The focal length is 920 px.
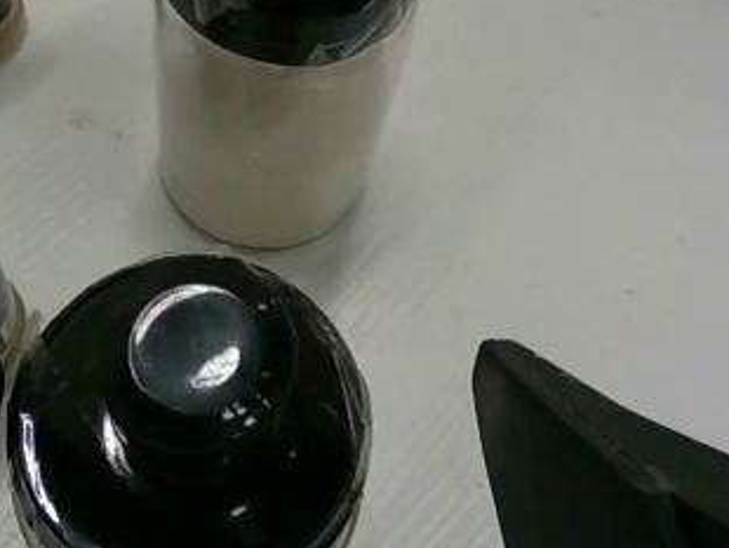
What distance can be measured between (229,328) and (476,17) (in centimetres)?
24.1

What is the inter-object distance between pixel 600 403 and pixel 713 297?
195 mm

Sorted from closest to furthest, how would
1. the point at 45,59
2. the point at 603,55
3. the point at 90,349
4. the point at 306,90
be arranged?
the point at 90,349 < the point at 306,90 < the point at 45,59 < the point at 603,55

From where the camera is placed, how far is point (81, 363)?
0.424 feet

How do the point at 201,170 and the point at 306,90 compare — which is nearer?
the point at 306,90

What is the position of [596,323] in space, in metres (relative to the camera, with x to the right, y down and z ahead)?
(0.068, 0.015, 0.284)

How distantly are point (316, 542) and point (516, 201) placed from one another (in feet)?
0.595

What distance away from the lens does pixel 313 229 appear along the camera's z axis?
269mm

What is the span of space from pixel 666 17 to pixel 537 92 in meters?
0.064

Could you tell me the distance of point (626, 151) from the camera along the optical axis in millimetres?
313

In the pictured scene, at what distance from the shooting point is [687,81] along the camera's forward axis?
0.330m

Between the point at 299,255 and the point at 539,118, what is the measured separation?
0.098 metres

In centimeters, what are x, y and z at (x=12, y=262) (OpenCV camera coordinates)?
(-10.2, -0.3, 25.7)

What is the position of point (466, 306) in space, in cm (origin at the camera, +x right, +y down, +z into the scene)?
(3.0, 1.0, 27.8)

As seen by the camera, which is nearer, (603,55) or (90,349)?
(90,349)

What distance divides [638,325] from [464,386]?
59mm

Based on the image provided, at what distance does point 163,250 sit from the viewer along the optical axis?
26.7 centimetres

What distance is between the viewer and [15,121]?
277 millimetres

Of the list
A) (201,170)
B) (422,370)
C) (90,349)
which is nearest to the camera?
(90,349)

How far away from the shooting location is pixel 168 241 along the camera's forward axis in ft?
0.882

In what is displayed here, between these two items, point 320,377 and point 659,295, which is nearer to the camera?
point 320,377

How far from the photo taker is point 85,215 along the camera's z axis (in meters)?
0.268

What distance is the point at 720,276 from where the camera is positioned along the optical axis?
298mm
